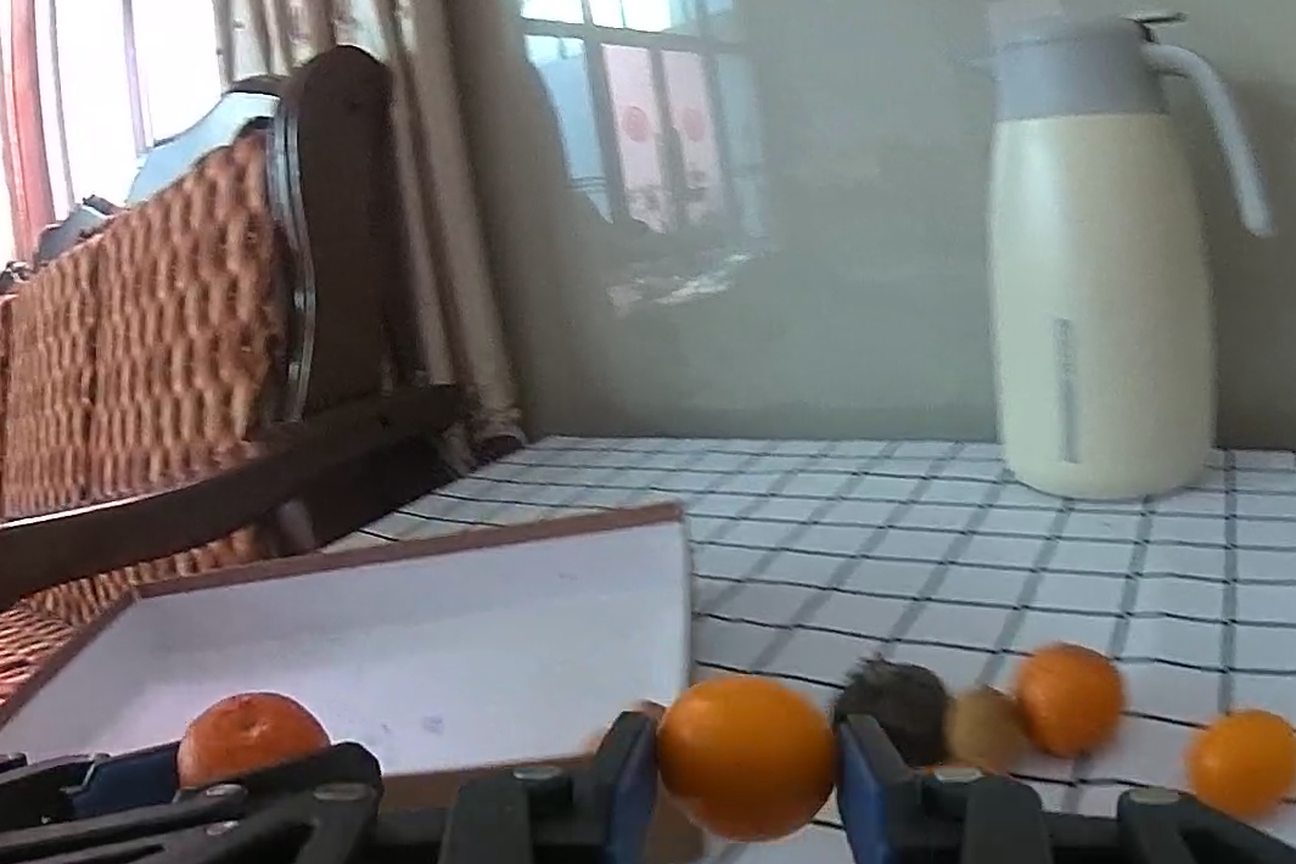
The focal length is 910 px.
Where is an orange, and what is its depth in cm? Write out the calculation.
Pixel: (745, 751)
Edge pixels: (746, 677), (746, 840)
Span in pixels = 840 - 677 = 163 px
Real span ~ 2.4 cm
Depth = focal length * real span / span in pixels = 910 * 2.4 / 163 = 13.4 cm
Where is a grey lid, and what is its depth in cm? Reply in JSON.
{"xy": [1049, 65], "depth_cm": 42.5}
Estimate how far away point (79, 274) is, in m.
0.94
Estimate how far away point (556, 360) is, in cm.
82.5
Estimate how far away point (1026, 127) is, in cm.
44.9
